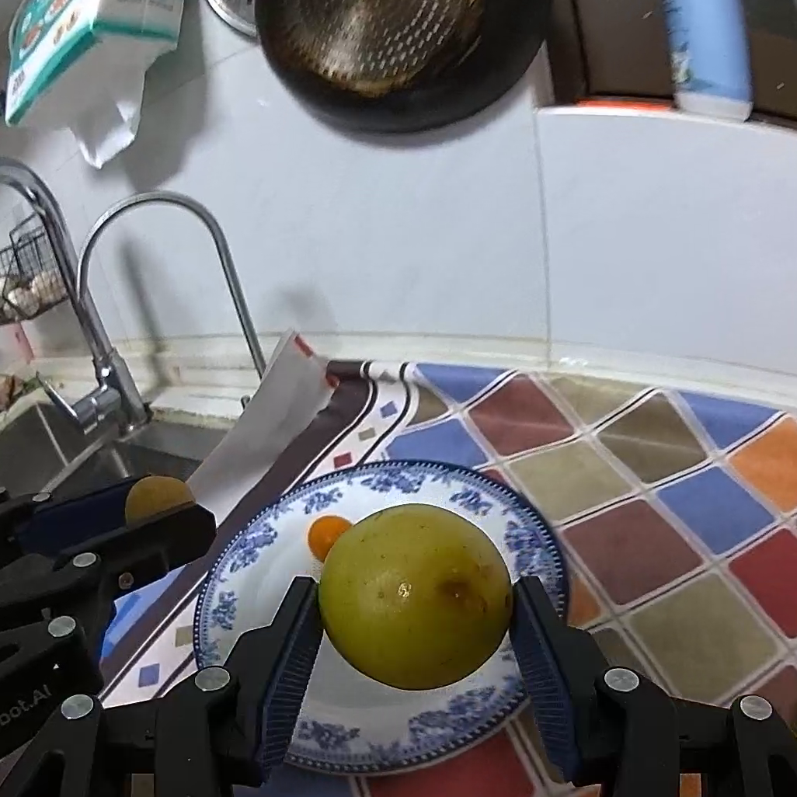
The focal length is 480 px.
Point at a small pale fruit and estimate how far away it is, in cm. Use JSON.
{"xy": [415, 591], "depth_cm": 9.7}
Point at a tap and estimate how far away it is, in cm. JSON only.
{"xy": [121, 402], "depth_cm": 51.7}
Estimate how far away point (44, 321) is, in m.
0.716
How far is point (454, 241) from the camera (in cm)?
35.0
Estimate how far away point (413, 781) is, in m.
0.182
